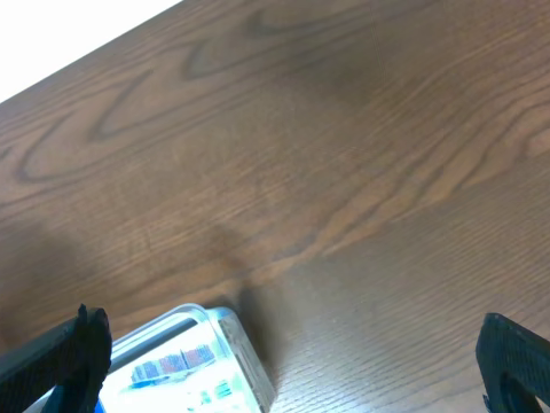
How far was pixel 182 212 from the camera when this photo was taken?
415 millimetres

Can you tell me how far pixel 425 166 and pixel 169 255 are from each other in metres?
0.29

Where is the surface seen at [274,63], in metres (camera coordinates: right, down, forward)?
(0.000, -0.161, 0.418)

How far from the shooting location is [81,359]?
3.39 inches

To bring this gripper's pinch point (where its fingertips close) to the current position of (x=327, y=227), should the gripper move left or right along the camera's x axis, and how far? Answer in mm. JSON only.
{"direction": "right", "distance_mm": 49}

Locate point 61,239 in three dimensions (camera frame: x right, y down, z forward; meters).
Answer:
(-0.247, 0.038, 0.442)

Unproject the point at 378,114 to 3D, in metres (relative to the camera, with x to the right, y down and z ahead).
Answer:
(0.109, -0.097, 0.384)

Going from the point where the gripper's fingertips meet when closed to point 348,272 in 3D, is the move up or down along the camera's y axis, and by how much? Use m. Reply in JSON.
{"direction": "down", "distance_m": 0.031}

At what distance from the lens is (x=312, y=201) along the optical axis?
0.39 m

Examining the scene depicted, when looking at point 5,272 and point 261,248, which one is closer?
point 261,248

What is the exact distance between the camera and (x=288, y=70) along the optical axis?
413 mm

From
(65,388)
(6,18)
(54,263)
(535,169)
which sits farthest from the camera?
(54,263)

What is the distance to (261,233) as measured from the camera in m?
0.39

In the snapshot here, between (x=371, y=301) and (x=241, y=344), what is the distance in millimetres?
131

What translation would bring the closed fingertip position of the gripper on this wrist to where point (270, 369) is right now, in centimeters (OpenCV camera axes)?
(-0.8, 12.8, 27.4)

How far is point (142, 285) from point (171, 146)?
0.516 ft

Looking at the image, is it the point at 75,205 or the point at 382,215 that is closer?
the point at 382,215

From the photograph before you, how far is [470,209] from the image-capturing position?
0.35 meters

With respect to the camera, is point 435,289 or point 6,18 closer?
point 435,289

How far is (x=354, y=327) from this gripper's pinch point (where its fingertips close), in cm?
28.6

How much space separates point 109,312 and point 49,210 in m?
0.14

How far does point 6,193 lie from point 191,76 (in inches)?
10.61

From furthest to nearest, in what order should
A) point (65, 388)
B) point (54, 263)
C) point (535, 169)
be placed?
point (54, 263) → point (535, 169) → point (65, 388)

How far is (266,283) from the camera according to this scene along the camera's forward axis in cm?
38.3

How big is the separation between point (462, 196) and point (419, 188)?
0.134 feet

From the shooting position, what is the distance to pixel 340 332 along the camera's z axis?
0.36 meters

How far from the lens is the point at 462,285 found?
1.126 ft
